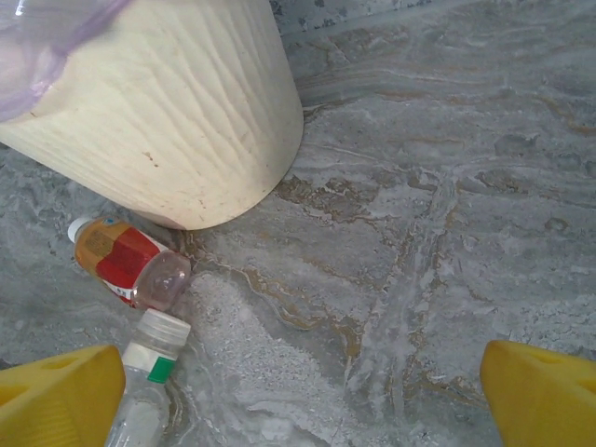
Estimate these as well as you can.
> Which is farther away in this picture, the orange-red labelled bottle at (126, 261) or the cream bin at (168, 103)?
orange-red labelled bottle
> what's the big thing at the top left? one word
bin
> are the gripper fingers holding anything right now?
no, nothing's between them
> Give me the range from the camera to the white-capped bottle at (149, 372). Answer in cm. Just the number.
27.4
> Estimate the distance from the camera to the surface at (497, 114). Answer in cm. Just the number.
32.3
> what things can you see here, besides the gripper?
a cream bin with a purplish bag, two plastic bottles
